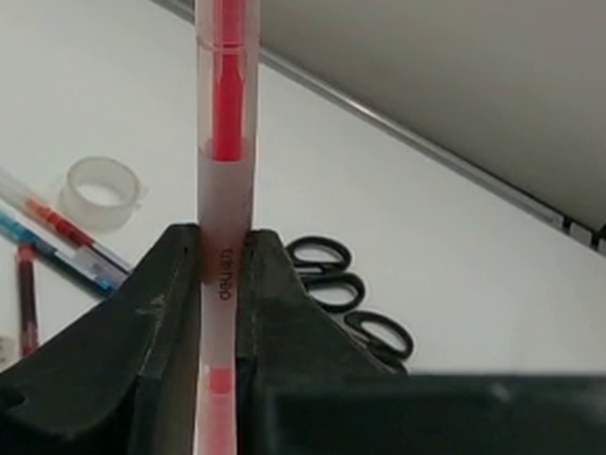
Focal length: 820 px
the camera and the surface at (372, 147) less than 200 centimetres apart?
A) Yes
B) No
A

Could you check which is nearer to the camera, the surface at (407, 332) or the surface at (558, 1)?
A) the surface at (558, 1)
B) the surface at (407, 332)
B

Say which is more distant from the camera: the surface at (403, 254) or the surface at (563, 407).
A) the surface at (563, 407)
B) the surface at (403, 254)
B

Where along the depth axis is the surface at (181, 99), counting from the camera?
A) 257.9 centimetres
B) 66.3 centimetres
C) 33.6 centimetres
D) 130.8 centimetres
B

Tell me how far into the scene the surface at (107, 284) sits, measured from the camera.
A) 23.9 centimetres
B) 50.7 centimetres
B

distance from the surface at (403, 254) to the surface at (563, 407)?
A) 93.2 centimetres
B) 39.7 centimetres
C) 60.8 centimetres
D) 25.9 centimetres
C

